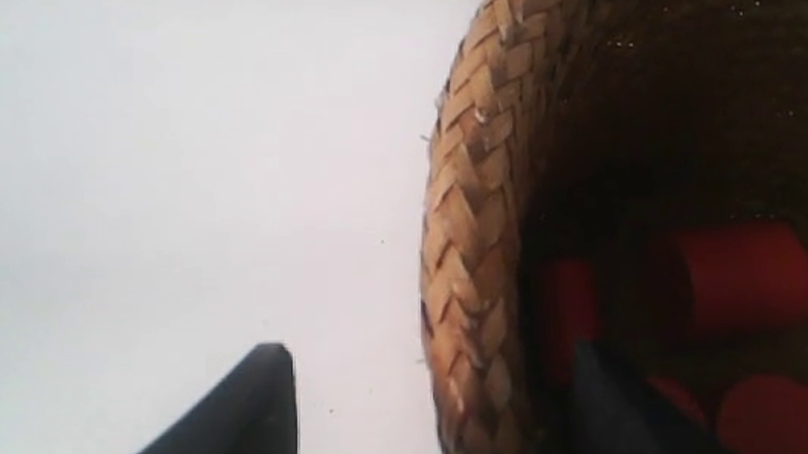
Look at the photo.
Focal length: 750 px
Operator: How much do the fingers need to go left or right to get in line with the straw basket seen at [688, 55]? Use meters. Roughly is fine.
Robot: right 0.08 meters
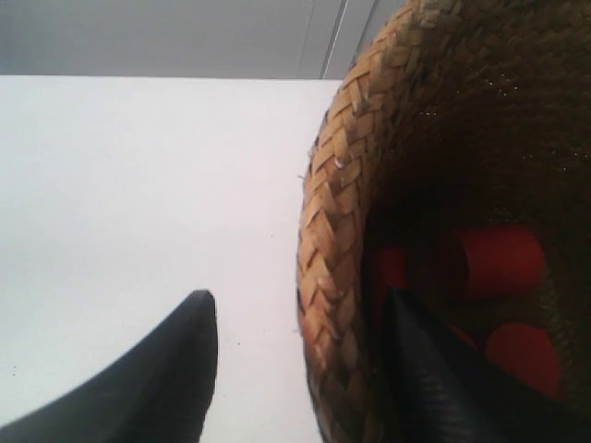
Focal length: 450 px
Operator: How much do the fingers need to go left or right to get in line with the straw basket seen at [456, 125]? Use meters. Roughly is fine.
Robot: right 0.08 meters
